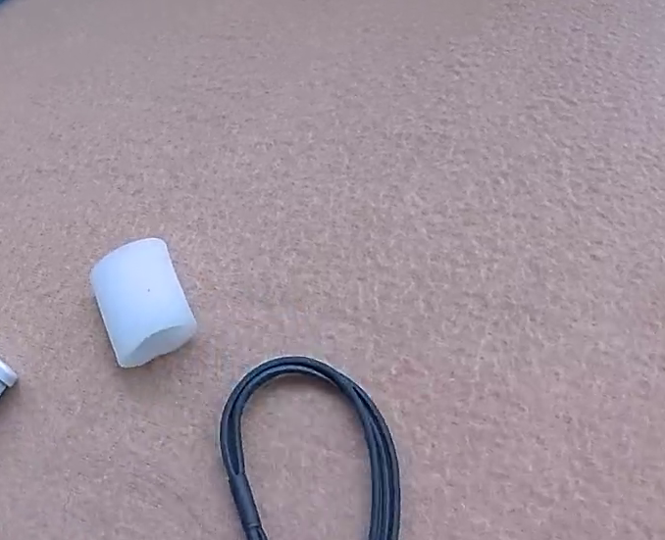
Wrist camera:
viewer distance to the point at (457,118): 17 cm.
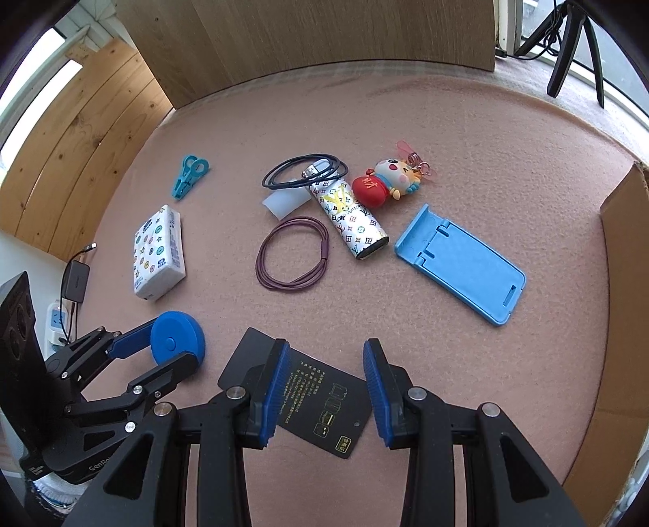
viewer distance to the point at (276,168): 19 cm.
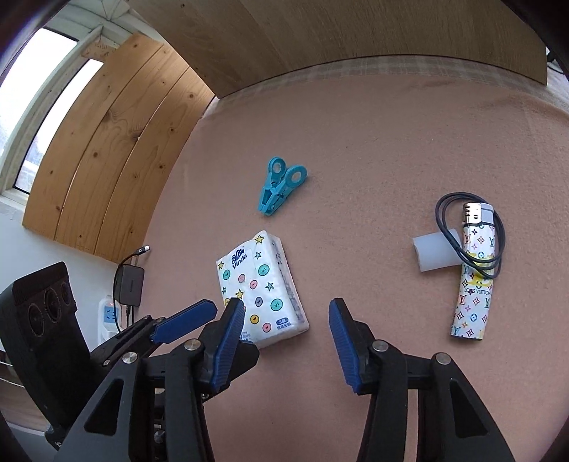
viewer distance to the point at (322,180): 17 cm.
